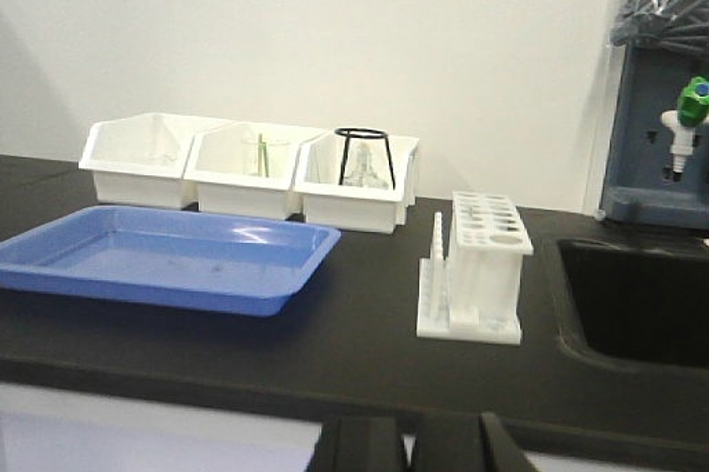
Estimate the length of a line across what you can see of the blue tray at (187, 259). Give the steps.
Real size ≈ 32.2 cm
Edge pixels: (9, 240), (311, 273)
Size in the image = sqrt((311 - 9)^2 + (273 - 240)^2) = 304 px
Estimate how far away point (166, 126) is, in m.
1.188
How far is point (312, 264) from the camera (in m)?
0.721
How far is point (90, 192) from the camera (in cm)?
108.3
